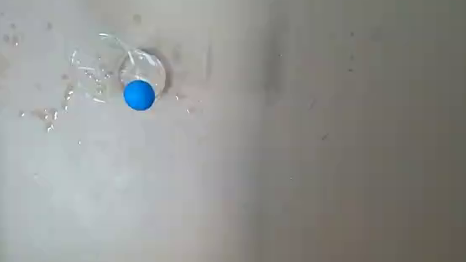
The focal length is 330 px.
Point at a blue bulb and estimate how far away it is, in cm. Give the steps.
Location: (140, 95)
Edge pixels: (124, 95), (154, 95)
Size in the image = 154 − 124 = 30 px
Real size ≈ 3.3 cm
Depth = focal length × real size ÷ size in the image = 330 × 3.3 ÷ 30 = 36.3 cm
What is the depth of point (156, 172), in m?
0.590
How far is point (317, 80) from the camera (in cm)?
53.5
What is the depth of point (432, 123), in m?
0.531
